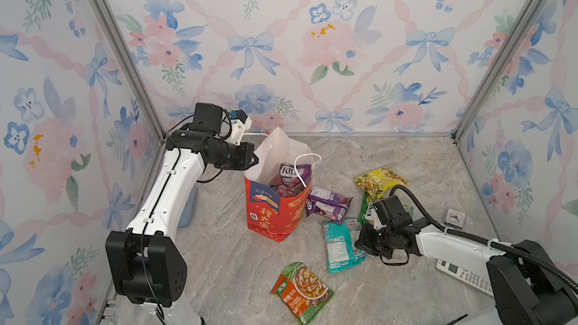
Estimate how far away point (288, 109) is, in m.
1.185
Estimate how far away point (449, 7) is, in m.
0.896
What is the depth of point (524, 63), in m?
0.928
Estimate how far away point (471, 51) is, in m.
1.001
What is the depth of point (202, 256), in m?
0.917
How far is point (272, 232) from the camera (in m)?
0.947
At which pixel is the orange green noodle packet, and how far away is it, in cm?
(306, 295), 83.9 cm
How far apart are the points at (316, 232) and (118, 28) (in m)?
0.856
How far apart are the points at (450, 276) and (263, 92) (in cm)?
83.0
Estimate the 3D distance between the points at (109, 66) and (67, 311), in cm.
67.6
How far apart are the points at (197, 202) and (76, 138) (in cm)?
39.1
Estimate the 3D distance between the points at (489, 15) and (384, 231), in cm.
70.8
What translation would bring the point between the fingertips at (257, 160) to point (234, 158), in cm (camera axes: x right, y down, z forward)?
-4.1, -0.2, -10.8
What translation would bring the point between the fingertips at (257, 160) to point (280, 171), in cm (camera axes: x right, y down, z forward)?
5.9, 3.3, 10.5
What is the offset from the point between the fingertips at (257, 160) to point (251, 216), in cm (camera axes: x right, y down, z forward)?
-2.3, 16.0, 4.9
